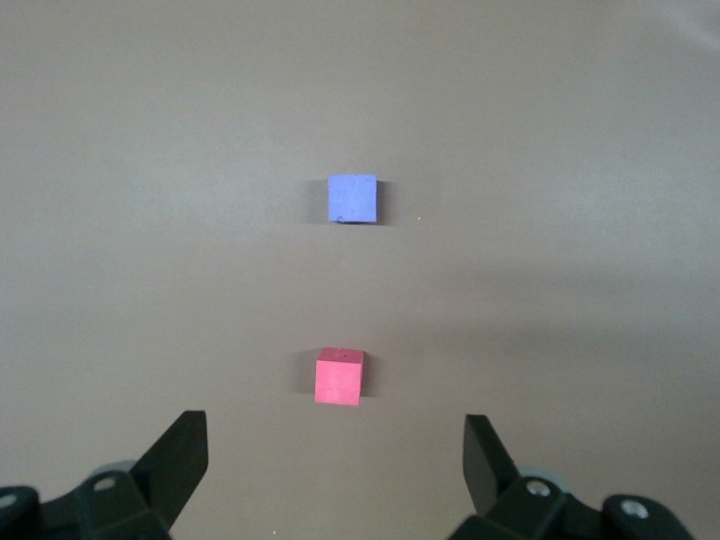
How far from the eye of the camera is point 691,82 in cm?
57.4

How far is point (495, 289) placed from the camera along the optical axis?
616 mm

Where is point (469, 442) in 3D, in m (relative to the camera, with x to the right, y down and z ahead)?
(0.035, 0.055, 0.143)

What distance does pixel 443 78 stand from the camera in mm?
585

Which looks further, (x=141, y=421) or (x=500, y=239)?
(x=141, y=421)

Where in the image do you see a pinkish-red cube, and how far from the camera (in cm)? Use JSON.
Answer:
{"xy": [338, 375], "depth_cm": 58.0}

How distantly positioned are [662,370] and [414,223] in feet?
1.359

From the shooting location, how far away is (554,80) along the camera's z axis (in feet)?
1.904

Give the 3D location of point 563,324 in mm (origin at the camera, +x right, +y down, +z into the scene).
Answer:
(284, 71, 618)

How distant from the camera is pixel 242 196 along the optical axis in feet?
2.016

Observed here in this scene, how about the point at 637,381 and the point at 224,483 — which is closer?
the point at 637,381

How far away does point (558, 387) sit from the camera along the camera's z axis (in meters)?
0.629

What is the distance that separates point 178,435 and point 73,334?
0.644 meters

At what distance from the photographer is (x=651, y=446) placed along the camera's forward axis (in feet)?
2.078

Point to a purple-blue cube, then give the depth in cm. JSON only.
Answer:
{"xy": [352, 200], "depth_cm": 55.2}

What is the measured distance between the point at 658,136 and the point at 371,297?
0.446 m

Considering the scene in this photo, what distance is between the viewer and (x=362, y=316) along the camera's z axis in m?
0.628

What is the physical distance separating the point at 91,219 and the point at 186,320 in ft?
0.650
